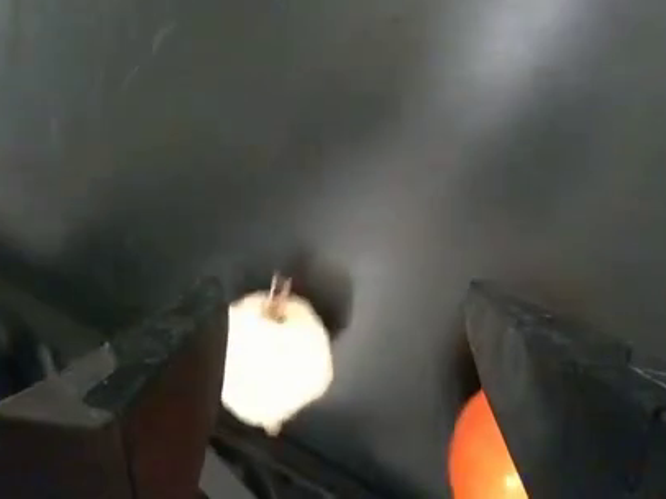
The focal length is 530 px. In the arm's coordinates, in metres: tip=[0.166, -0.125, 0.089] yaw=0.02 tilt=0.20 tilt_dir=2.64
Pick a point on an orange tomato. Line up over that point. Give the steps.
Orange tomato: pixel (484, 448)
Where the gripper would land: (372, 197)
Offset right in the picture: about 0.040 m
Offset up in the picture: about -0.070 m
Picture right, in the arm's axes = (cos(yaw), sin(yaw)) = (cos(0.02), sin(0.02)) = (1.000, 0.020)
Picture up, in the arm's axes = (-sin(yaw), cos(yaw)) = (-0.020, 1.000)
Move = offset right * picture right + offset up * picture up = 0.040 * (1.000, 0.020) + (-0.070) * (-0.020, 1.000) = (0.041, -0.069) m
New position = tip + move = (0.166, -0.125) + (0.041, -0.069) = (0.207, -0.194) m
Distance to move = sqrt(0.041^2 + (-0.069)^2) = 0.080 m
Lined up already (within 0.02 m)? 0.080 >= 0.02, so no
